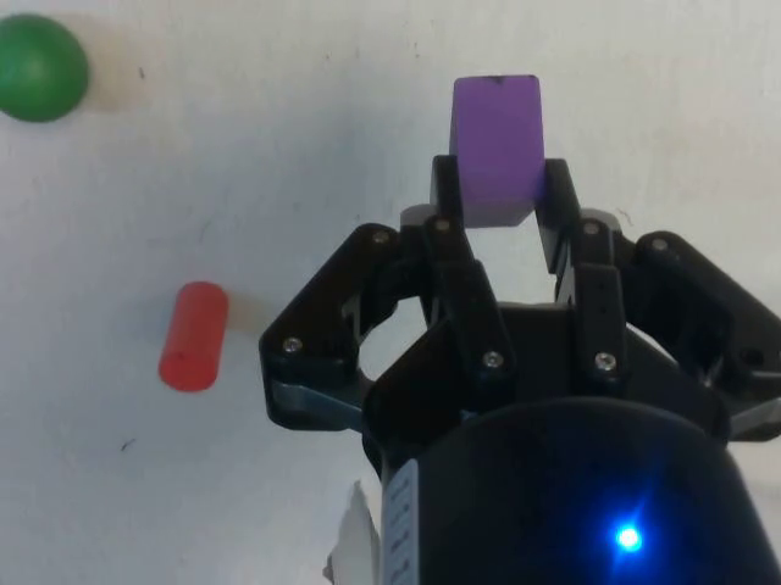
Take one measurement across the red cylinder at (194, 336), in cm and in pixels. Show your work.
Actual span: about 2.7 cm
Edge pixels: (168, 330), (220, 343)
Span in pixels = sqrt((220 - 168)^2 + (343 - 330)^2) = 54 px
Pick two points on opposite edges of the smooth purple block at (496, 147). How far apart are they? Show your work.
Actual span: about 4.3 cm
Edge pixels: (495, 77), (499, 225)
Span in pixels = sqrt((499 - 495)^2 + (225 - 77)^2) = 148 px
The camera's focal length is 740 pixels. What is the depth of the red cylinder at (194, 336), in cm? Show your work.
Distance = focal length * actual span / span in pixels = 740 * 2.7 / 54 = 37.0 cm
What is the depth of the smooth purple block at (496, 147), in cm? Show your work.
Distance = focal length * actual span / span in pixels = 740 * 4.3 / 148 = 21.5 cm
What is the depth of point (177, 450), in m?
0.49
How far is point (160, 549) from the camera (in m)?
0.55
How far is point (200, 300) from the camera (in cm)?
40.1
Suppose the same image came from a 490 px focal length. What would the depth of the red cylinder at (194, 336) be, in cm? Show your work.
Distance = focal length * actual span / span in pixels = 490 * 2.7 / 54 = 24.5 cm
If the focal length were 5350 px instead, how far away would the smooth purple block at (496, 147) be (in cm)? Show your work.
Distance = focal length * actual span / span in pixels = 5350 * 4.3 / 148 = 155.4 cm
